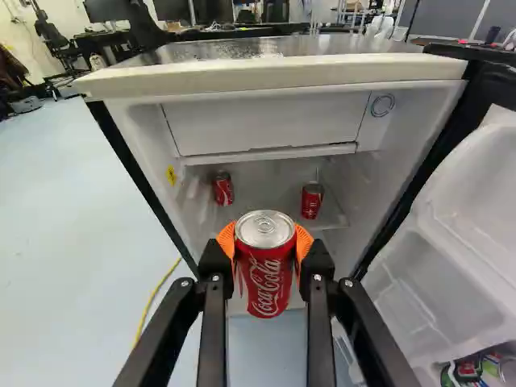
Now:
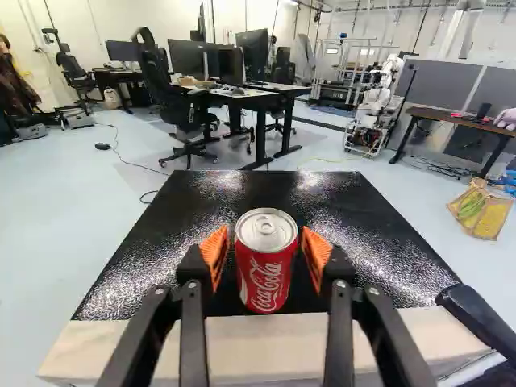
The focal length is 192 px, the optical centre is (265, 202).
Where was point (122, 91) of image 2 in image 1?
[108, 56]
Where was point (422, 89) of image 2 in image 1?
[426, 19]
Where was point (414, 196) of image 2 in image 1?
hidden
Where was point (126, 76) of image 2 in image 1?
[109, 38]
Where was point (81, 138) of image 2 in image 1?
[74, 106]
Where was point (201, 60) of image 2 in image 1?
[187, 4]
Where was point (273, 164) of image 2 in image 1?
hidden
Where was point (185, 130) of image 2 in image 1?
hidden
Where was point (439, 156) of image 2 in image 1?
hidden
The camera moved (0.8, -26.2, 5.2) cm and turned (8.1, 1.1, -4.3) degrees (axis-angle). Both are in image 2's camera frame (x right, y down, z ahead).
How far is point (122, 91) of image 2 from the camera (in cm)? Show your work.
Match in image 1: (108, 56)
Lens distortion: too large to triangulate
Depth by eye ≈ 425.0 cm
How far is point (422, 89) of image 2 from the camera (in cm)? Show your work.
Match in image 1: (426, 19)
Lens distortion: too large to triangulate
Depth by eye ≈ 250.2 cm
